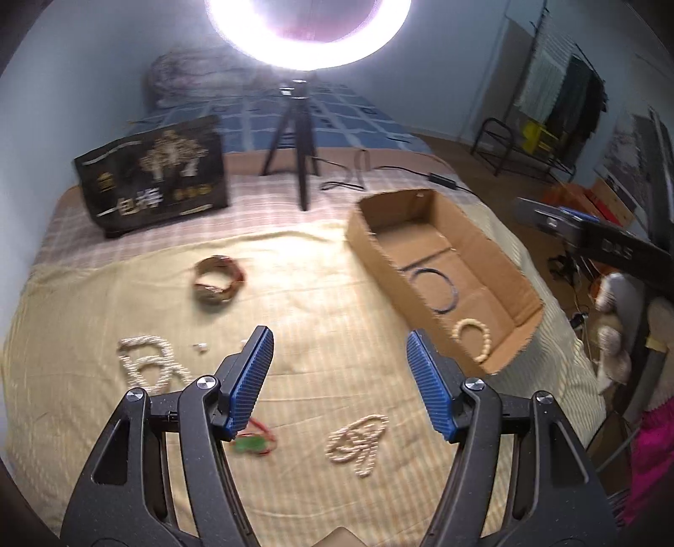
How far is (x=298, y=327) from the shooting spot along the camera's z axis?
26.9cm

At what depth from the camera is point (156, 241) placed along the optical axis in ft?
1.012

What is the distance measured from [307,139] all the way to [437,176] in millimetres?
329

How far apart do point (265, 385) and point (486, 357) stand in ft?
0.838

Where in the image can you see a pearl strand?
[147,364]

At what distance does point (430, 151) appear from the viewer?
2.354ft

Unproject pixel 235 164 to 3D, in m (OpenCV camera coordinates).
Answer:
(-0.204, -0.203, 0.463)

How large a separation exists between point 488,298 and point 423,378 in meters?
0.305

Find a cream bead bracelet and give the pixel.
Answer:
(472,338)

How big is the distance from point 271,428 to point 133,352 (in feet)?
0.560

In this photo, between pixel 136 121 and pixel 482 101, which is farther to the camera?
pixel 482 101

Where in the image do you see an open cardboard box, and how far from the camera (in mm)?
(370, 261), 307 mm

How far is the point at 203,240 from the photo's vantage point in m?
0.325

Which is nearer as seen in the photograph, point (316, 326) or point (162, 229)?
point (316, 326)

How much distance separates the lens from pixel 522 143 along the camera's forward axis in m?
1.560

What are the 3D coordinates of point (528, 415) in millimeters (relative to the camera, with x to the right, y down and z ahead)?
(62, 49, 57)

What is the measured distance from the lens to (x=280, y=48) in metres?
0.234

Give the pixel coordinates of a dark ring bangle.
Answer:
(433, 290)

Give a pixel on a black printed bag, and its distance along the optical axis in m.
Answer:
(156,177), 0.286 m

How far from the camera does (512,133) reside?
52.83 inches

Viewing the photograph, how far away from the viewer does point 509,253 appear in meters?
0.418

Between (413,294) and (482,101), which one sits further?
(482,101)

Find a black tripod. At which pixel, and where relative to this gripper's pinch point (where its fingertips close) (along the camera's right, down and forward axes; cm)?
(300, 139), offset (-5.6, -22.5, 22.6)
